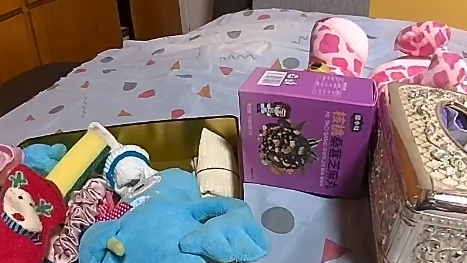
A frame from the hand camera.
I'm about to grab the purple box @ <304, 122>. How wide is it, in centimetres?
About 11.6 cm

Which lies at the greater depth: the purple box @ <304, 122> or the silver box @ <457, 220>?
The purple box

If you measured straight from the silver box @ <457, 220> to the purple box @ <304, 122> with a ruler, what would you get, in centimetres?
About 15.7 cm

